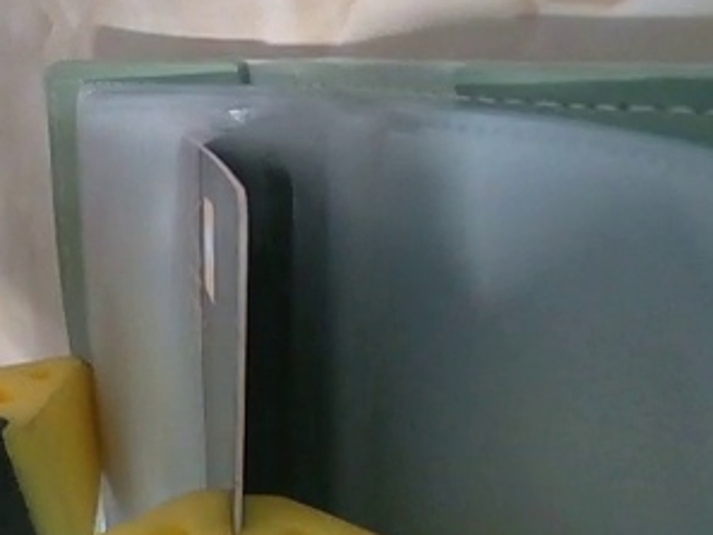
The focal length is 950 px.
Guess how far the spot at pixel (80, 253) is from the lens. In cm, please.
approx. 17.0 centimeters
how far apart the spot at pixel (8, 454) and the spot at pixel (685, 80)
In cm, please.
approx. 10.0 centimeters
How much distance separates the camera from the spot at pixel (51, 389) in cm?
approx. 14.7 centimeters
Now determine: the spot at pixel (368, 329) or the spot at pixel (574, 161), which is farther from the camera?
the spot at pixel (368, 329)
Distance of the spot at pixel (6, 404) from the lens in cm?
approx. 13.8 centimeters
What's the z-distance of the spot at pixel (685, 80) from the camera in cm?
approx. 7.6 centimeters
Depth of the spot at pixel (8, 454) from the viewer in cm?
approx. 12.9 centimeters
